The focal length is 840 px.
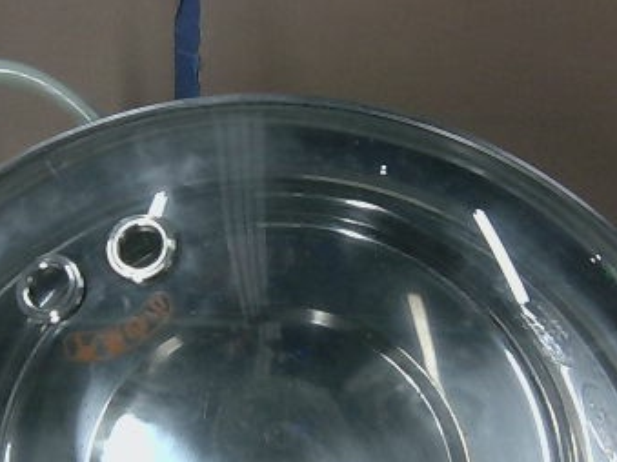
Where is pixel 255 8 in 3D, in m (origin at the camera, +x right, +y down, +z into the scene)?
(-0.021, -0.086, 0.333)

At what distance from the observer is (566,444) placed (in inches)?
10.23

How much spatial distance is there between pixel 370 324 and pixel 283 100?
0.10m

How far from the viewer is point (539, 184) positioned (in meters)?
0.20

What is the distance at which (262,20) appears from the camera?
332 millimetres

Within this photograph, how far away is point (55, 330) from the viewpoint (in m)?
0.24

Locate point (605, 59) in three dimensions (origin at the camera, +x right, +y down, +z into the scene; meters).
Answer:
(0.113, -0.065, 0.332)

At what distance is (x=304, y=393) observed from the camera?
0.906 feet

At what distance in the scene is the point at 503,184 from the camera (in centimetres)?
20.2

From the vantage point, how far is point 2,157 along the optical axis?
0.33 metres

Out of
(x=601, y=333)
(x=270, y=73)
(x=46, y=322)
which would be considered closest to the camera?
(x=601, y=333)

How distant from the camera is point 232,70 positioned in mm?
332

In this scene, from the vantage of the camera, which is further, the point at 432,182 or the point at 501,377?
the point at 501,377

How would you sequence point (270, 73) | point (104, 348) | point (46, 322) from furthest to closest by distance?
1. point (270, 73)
2. point (104, 348)
3. point (46, 322)

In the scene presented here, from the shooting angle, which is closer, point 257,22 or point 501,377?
point 501,377

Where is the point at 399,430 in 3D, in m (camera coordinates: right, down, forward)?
(0.030, 0.067, 0.278)

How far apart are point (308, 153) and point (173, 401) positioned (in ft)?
0.36

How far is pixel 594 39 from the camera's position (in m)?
0.33

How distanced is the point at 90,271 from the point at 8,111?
12.6cm

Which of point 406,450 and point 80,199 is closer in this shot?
point 80,199

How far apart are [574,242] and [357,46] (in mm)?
158

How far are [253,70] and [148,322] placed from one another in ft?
0.39

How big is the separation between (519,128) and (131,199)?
6.76 inches
